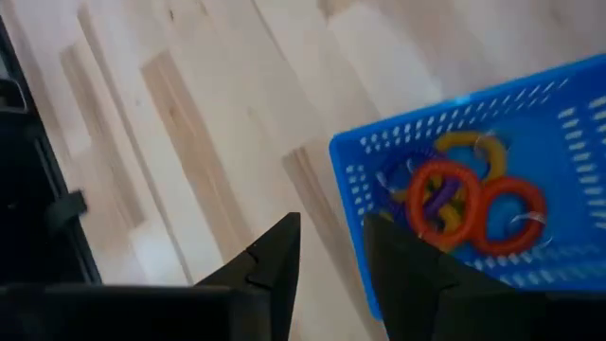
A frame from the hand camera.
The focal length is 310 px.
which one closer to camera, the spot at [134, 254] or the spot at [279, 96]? spot at [279, 96]
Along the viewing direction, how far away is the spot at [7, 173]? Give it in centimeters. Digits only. 33.5
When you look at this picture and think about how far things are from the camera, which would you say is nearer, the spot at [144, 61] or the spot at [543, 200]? spot at [543, 200]
